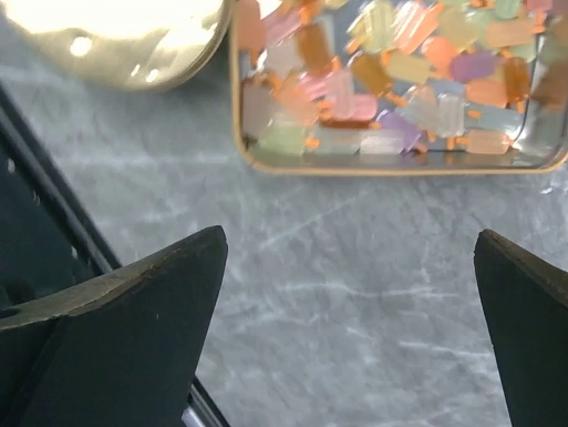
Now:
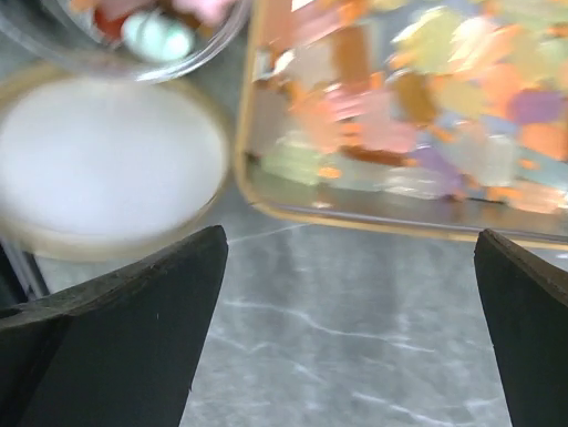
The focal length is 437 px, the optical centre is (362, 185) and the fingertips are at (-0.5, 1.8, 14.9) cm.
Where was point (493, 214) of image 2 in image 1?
[455, 160]
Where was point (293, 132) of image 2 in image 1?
[278, 115]
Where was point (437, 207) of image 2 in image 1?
[407, 160]
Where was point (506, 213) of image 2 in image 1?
[466, 158]
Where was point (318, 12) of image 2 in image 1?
[281, 17]
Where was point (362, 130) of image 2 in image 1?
[333, 105]
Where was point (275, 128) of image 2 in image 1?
[263, 114]
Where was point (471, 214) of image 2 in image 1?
[436, 162]
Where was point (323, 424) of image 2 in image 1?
[382, 374]
